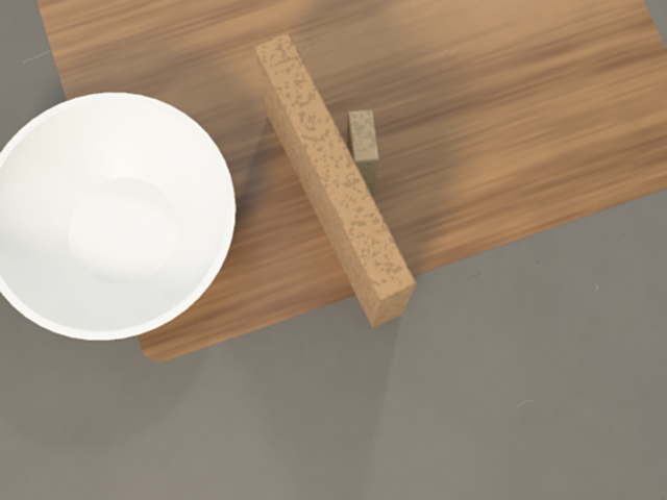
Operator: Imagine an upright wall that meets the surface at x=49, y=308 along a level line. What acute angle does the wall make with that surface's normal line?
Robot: 57°
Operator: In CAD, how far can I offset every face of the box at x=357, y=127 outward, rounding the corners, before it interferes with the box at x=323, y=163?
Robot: 0.2 inches
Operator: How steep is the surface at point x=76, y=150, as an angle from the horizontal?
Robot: 44°
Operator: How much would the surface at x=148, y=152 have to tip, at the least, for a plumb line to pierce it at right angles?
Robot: 41°
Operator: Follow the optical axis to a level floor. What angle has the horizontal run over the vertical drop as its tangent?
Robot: 13°
